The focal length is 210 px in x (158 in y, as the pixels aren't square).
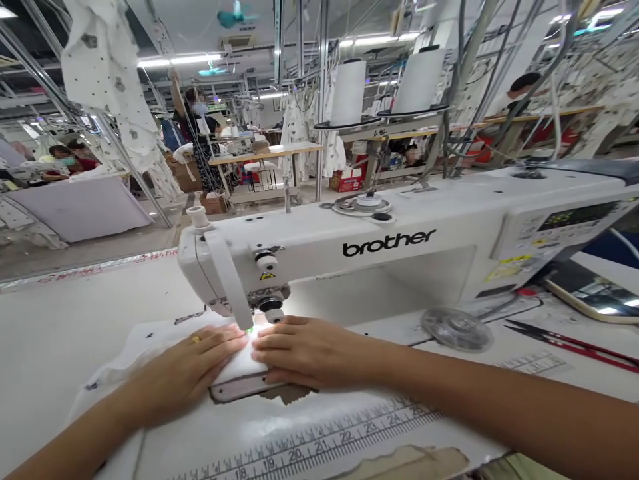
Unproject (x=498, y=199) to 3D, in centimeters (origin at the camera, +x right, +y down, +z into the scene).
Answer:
(16.3, -5.2, 25.0)

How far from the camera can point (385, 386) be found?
0.233 metres

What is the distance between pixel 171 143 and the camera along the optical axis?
494.6cm

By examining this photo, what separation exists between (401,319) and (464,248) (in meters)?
0.153

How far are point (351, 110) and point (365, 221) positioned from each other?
33.9cm

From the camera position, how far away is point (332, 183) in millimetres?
2963

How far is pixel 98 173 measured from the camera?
1.637 meters

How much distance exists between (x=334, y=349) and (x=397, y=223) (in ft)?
0.582

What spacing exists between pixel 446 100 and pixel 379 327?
546mm

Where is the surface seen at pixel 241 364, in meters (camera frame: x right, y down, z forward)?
(-0.092, 0.197, 0.234)

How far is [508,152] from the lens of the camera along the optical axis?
3.930 metres

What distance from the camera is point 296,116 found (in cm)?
229.7

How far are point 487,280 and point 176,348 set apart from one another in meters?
0.416

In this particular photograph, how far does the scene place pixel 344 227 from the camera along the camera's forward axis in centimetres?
19.4

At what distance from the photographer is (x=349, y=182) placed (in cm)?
287.8

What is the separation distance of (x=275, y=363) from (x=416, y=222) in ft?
0.786

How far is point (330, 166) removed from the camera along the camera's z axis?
8.398 feet

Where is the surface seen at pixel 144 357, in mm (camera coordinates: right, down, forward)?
(-214, 195, 213)
